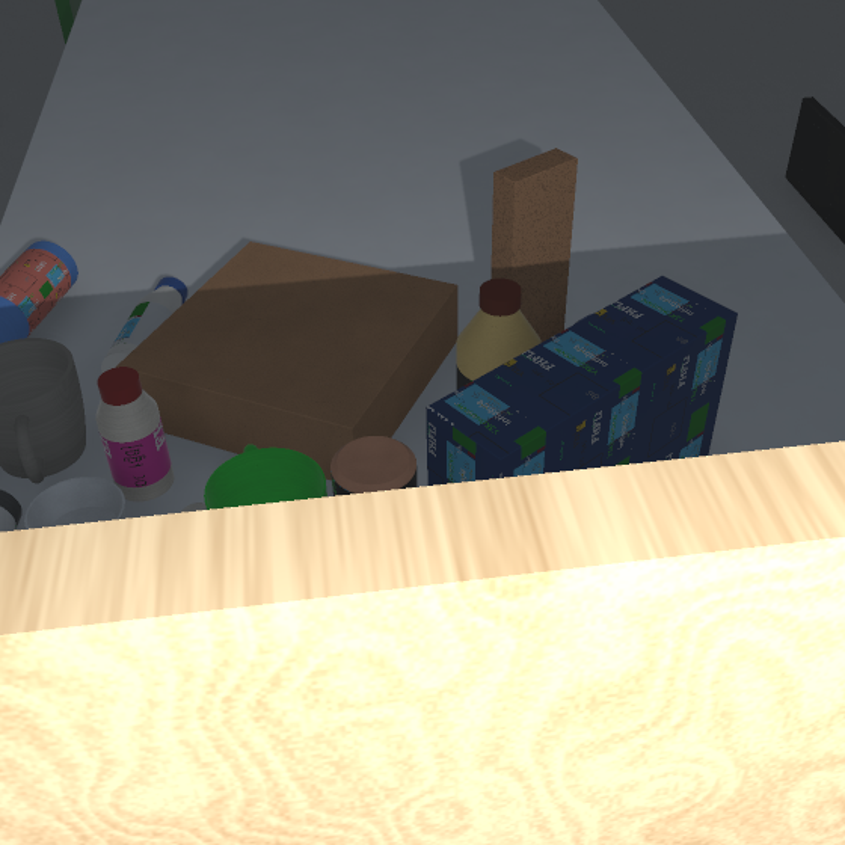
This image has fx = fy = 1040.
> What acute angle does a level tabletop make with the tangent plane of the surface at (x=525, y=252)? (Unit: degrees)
90°
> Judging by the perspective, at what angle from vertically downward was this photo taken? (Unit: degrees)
50°
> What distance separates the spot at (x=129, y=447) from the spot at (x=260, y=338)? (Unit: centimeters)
15 cm
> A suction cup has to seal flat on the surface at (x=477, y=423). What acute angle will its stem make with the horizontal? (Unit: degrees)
90°
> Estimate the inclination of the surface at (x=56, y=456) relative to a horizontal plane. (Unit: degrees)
80°
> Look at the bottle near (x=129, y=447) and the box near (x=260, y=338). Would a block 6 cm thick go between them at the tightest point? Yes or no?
No
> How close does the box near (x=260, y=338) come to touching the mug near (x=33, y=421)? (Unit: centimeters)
3 cm
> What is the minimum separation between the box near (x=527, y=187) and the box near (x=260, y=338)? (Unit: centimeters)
4 cm
